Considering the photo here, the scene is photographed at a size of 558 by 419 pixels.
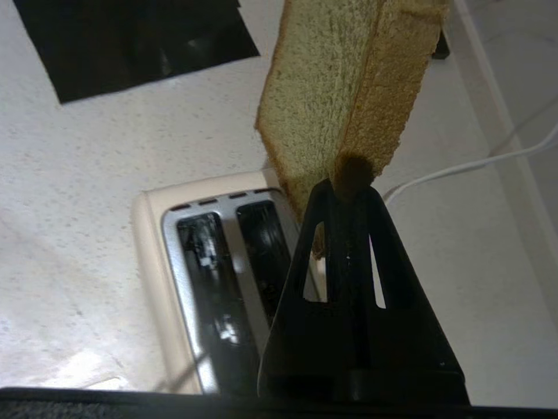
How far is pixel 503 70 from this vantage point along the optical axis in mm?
600

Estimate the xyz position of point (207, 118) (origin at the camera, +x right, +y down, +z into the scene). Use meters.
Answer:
(-0.087, -0.113, 0.475)

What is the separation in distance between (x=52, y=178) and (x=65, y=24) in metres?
0.19

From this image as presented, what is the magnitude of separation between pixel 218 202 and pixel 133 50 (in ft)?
0.99

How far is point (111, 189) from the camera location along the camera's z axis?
0.42 meters

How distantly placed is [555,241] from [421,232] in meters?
0.24

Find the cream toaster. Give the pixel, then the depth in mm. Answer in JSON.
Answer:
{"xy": [212, 279], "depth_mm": 259}

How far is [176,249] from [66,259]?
0.19 meters

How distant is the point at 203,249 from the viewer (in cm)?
26.3

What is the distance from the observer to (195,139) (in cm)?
46.3

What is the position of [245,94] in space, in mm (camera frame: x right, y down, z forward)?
(-42, -151, 502)

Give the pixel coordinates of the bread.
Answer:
[328, 87]

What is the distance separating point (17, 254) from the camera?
37.5 cm

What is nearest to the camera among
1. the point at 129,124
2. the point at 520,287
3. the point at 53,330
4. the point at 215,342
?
the point at 215,342

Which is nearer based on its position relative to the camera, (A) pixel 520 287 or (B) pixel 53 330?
(B) pixel 53 330

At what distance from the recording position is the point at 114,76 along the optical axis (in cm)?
45.6

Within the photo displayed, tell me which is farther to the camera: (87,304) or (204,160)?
(204,160)

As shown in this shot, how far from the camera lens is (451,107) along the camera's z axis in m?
0.62

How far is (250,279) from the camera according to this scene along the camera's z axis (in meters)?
0.27

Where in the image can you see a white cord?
(514, 152)
